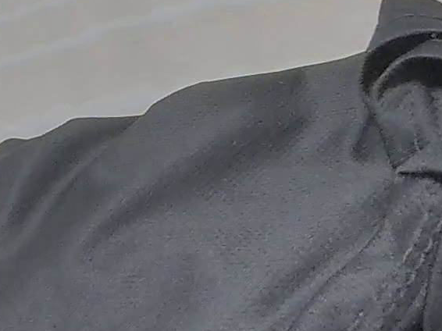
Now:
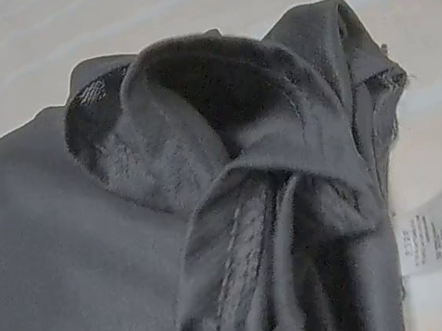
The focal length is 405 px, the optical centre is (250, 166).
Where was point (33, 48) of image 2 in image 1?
[125, 0]
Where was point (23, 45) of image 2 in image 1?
out of view
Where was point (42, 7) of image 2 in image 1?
out of view
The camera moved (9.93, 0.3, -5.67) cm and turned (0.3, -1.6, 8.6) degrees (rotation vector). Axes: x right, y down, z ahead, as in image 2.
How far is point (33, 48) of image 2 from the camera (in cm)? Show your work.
Same point in image 1: (125, 0)
Lens distortion: too large to triangulate
Depth ≈ 34.0 cm
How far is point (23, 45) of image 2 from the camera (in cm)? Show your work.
Same point in image 1: out of view, so can't triangulate
Depth ≈ 35.5 cm
